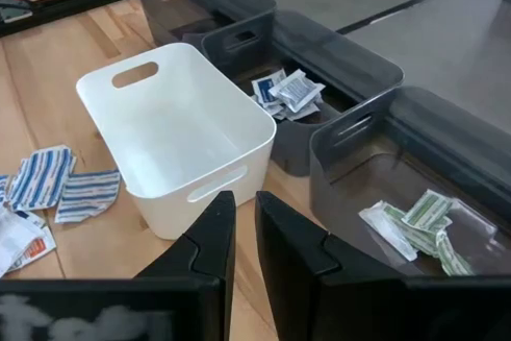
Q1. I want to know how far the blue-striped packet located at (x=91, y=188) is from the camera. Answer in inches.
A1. 14.1 inches.

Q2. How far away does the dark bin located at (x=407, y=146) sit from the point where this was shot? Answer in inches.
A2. 13.8 inches.

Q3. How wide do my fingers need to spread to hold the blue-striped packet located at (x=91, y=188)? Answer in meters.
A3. 0.058 meters.

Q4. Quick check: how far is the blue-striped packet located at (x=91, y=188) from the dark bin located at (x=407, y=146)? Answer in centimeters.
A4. 33.6 centimeters.

